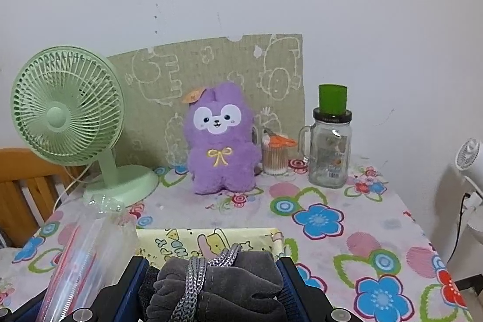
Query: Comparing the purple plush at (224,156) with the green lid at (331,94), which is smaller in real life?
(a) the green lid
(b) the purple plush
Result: (a)
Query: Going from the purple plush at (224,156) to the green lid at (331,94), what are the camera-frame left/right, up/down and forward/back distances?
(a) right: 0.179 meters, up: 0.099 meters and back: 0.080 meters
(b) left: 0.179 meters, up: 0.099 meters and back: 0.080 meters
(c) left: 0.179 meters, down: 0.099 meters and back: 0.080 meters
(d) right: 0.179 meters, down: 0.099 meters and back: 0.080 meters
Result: (a)
